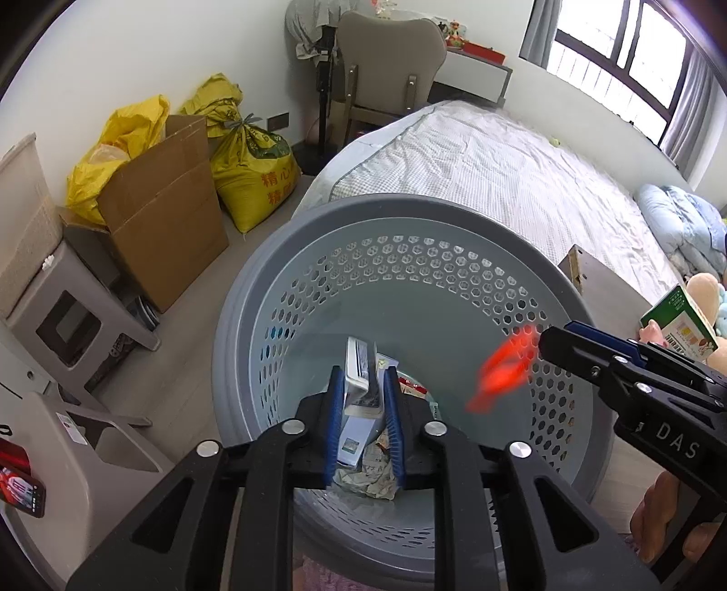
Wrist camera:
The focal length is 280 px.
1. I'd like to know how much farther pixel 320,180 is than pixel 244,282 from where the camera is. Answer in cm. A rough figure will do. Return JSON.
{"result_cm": 32}
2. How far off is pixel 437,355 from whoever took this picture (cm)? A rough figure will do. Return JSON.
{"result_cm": 34}
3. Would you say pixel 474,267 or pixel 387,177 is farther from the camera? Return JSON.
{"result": "pixel 387,177"}
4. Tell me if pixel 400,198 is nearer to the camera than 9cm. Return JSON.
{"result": false}
